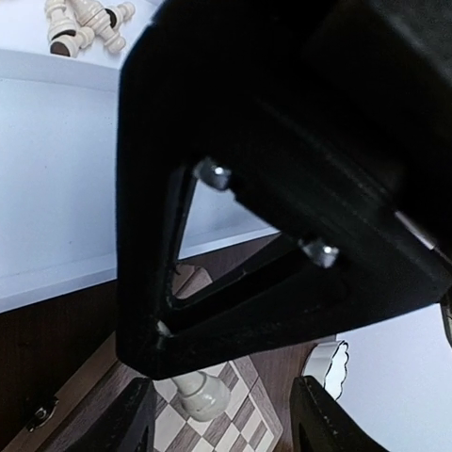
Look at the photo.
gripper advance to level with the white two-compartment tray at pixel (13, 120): 7.7 cm.
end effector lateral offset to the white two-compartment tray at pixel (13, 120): Left: 10.3 cm.
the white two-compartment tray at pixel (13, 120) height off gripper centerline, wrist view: Up: 8.2 cm.
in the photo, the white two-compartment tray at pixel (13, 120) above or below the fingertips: Above.
